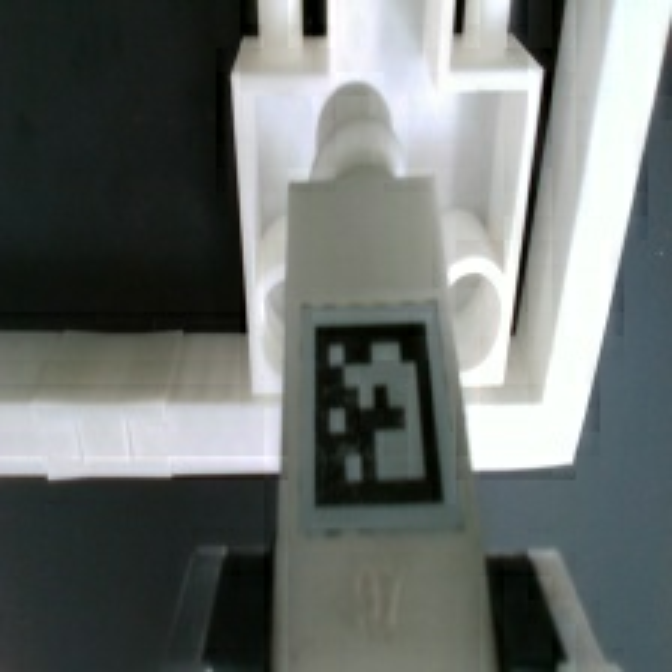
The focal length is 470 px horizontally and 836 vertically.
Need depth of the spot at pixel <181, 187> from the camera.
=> The camera is 18.9 cm from the spot at pixel <181, 187>.
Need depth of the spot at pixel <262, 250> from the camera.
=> The camera is 18.2 cm from the spot at pixel <262, 250>.
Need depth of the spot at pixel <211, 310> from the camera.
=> The camera is 20.6 cm from the spot at pixel <211, 310>.
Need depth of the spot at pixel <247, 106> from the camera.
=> The camera is 15.5 cm from the spot at pixel <247, 106>.
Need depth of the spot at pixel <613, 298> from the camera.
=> The camera is 21.8 cm from the spot at pixel <613, 298>.
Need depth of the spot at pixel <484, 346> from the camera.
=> The camera is 19.0 cm from the spot at pixel <484, 346>.
